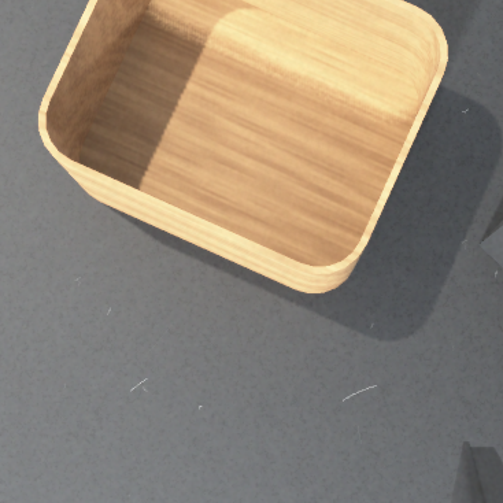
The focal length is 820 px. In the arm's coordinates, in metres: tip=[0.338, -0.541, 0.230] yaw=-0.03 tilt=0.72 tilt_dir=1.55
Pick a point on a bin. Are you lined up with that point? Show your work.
Bin: pixel (247, 118)
Where the gripper would land if lowered vertically: (257, 430)
Error right in the picture ≈ -0.007 m
Error up in the picture ≈ 0.132 m
Picture right, in the arm's axes = (cos(yaw), sin(yaw)) = (cos(-0.03), sin(-0.03)) = (1.000, -0.030)
Picture up, in the arm's axes = (-sin(yaw), cos(yaw)) = (0.030, 1.000)
Move = error right × picture right + error up × picture up = -0.007 × (1.000, -0.030) + 0.132 × (0.030, 1.000) = (-0.003, 0.132) m
New position = tip + move = (0.338, -0.541) + (-0.003, 0.132) = (0.335, -0.409) m
Length of the move = √((-0.003)² + 0.132²) = 0.132 m
Lined up (within 0.02 m)? 0.132 ≥ 0.02, so no
